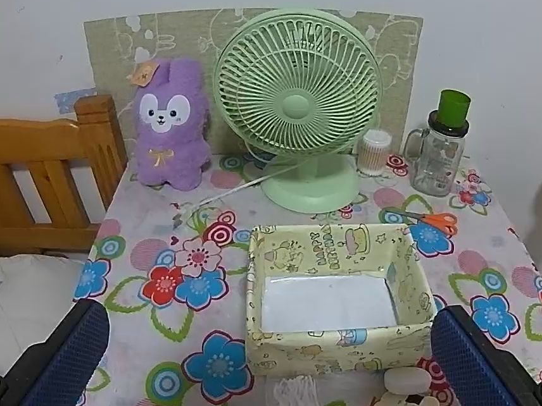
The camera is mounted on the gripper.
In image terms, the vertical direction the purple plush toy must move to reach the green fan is up.
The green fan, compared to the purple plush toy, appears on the right side in the image.
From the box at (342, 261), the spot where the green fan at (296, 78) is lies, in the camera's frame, 6.3 cm left, 22.3 cm up and 5.0 cm back.
